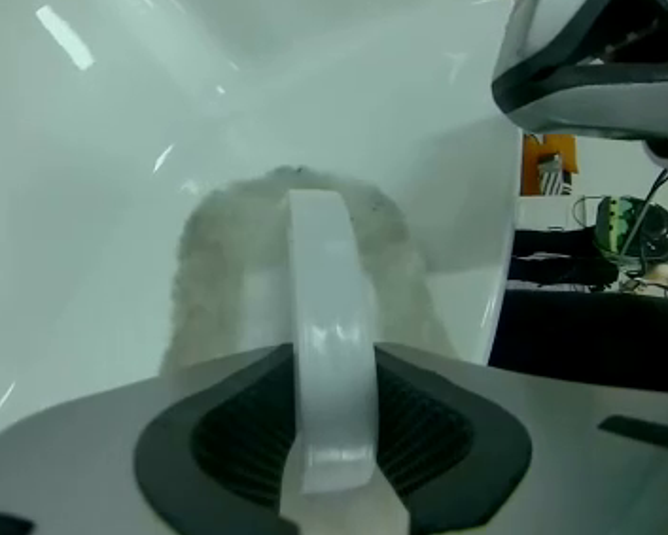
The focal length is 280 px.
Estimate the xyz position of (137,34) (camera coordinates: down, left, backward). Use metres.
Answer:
(-0.341, 0.306, -0.289)

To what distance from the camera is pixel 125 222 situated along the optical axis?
1.184ft

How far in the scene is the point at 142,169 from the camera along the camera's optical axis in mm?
361

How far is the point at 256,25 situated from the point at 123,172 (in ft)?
0.996

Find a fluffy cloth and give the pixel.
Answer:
[222, 275]

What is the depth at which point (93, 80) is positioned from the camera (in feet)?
0.909

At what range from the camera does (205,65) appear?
357mm

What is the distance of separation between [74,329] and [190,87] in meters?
0.404

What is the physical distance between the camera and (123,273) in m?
0.363

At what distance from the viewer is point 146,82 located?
32.6cm

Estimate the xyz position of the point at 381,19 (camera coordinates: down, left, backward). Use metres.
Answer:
(-0.355, -0.073, -0.315)

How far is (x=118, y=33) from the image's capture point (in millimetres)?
272

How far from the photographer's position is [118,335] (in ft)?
1.157

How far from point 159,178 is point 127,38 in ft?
0.758

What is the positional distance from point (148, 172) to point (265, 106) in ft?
0.697
